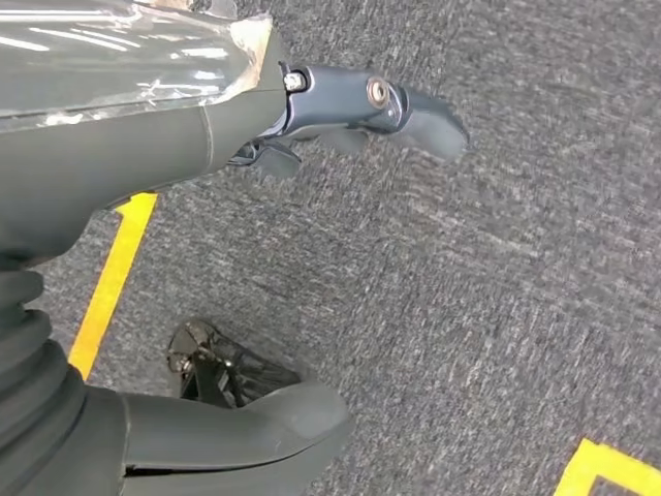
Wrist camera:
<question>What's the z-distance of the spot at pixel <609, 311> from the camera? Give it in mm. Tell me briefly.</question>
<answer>Approximately 669 millimetres.</answer>
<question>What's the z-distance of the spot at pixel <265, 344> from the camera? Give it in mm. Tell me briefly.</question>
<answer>Approximately 744 millimetres.</answer>
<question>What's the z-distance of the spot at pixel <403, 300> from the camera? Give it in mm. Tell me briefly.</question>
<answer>Approximately 709 millimetres.</answer>
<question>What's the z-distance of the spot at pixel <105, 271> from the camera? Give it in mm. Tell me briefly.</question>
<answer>Approximately 762 millimetres.</answer>
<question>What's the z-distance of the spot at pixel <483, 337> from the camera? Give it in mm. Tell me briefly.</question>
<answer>Approximately 696 millimetres.</answer>
